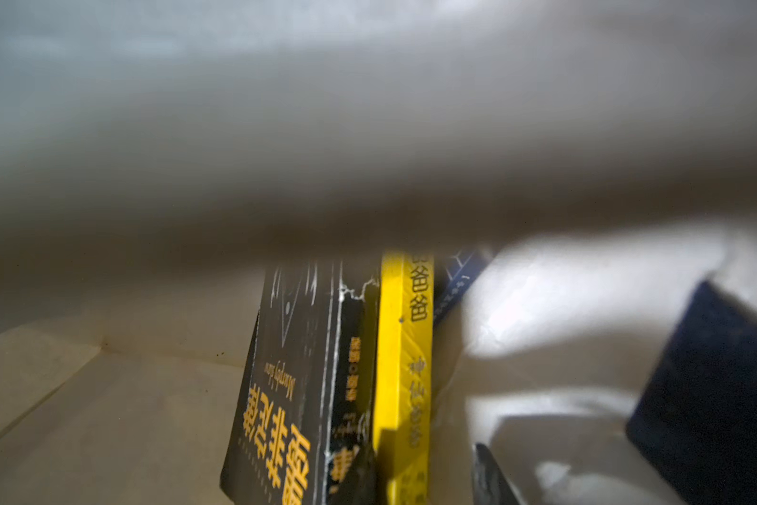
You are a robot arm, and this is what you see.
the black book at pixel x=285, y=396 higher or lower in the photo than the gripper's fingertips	higher
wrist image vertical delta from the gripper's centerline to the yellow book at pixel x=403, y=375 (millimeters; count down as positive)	-20
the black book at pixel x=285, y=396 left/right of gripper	left
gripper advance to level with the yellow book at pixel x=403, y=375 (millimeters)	12
